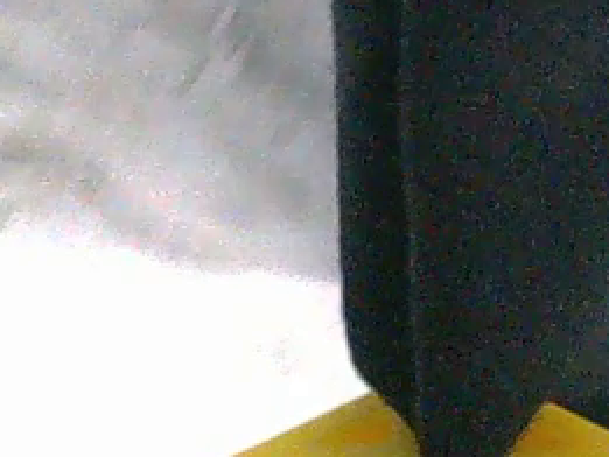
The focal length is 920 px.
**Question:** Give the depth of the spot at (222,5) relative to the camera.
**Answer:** 11.3 centimetres

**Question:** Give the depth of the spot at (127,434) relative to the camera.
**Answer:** 13.7 centimetres

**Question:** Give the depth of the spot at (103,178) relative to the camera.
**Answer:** 11.7 centimetres

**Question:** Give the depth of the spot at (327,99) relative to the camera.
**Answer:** 12.7 centimetres

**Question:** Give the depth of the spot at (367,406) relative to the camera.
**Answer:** 8.8 centimetres

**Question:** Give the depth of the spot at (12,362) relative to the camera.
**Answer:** 12.3 centimetres

